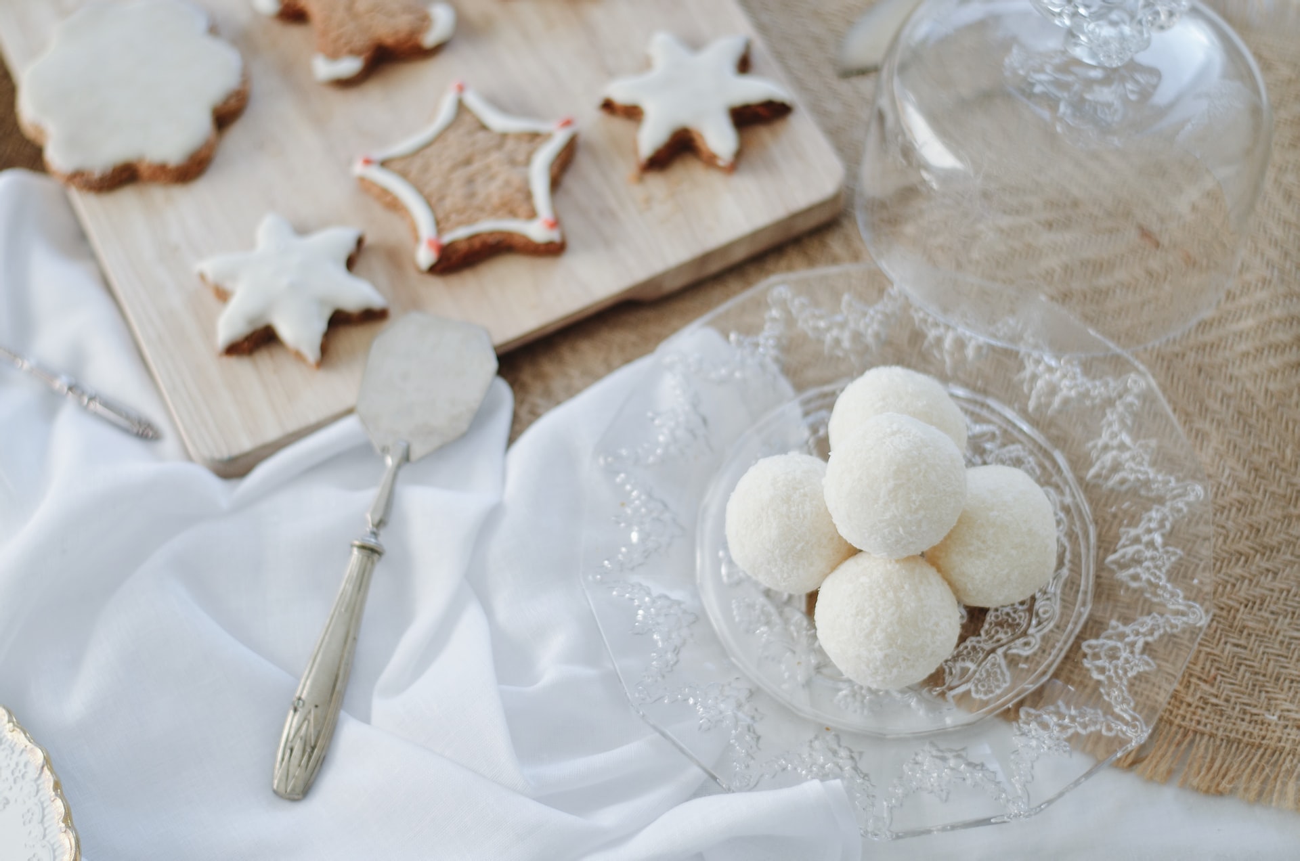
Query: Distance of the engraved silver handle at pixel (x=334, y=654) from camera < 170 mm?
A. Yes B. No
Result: B. No
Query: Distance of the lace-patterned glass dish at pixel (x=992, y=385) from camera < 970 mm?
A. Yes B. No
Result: A. Yes
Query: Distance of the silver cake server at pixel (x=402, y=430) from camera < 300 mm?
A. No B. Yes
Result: A. No
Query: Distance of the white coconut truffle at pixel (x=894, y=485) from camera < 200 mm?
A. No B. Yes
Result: A. No
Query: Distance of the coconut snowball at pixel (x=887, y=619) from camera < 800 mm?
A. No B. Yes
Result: B. Yes
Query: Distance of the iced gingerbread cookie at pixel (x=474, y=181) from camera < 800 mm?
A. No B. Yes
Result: B. Yes
